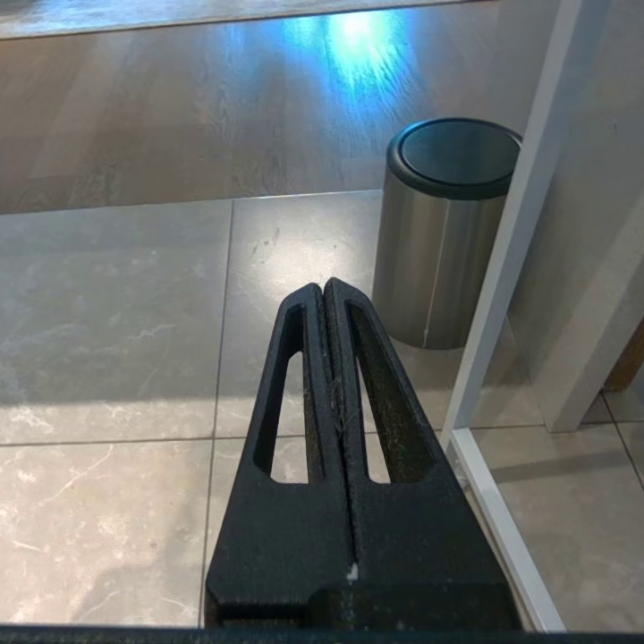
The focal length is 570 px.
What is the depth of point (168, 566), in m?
0.74
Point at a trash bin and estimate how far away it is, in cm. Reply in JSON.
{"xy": [452, 155], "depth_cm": 79.1}
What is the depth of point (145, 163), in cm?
135.3
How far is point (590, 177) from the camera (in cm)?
66.3
